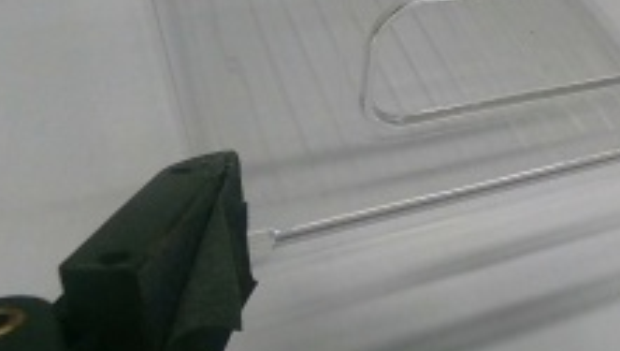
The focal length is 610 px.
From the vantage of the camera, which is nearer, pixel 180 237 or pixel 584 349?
pixel 180 237

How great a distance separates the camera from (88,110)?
7.04 inches

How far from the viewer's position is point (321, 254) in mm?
152

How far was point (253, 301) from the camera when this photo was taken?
14.4cm

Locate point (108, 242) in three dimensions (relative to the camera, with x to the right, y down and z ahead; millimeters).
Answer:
(-25, 9, 80)

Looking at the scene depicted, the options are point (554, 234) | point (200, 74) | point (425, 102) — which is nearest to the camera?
point (200, 74)

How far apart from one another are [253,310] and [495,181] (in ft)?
0.247

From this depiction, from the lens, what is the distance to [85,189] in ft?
0.535

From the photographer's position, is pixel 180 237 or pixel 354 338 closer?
pixel 180 237

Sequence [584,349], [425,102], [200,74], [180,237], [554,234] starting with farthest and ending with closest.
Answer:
[425,102], [554,234], [584,349], [200,74], [180,237]

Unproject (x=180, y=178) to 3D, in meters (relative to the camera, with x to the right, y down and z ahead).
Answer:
(-0.019, 0.001, 0.098)

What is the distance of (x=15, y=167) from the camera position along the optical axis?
6.57 inches

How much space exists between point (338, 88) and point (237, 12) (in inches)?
1.20

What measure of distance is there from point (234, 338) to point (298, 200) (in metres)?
0.040

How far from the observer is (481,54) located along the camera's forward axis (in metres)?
0.198

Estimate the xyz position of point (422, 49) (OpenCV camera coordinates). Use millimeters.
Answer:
(37, -41, 199)

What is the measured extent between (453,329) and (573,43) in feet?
0.395

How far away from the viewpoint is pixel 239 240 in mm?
103

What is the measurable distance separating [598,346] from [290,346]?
2.95 inches

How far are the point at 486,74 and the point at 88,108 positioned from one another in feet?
0.386

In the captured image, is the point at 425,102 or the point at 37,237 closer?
the point at 37,237

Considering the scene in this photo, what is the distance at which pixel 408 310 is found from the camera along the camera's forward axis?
14.3 cm

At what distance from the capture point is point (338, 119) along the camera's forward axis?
135 millimetres
